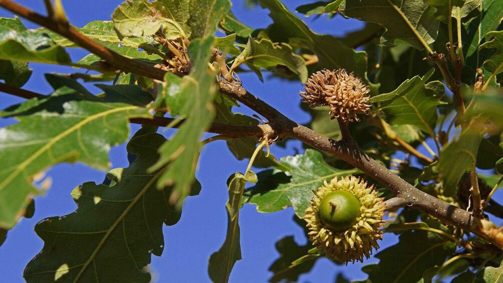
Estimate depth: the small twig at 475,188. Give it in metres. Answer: About 0.398 metres from the camera.
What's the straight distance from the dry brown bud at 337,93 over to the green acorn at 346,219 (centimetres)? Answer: Roughly 6.3 centimetres.
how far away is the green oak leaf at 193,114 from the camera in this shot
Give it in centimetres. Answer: I'd estimate 29.8 centimetres.
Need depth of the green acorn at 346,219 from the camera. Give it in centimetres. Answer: 38.2 centimetres.
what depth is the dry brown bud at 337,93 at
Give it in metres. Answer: That's 0.392 metres.
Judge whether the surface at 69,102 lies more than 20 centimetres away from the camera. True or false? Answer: true
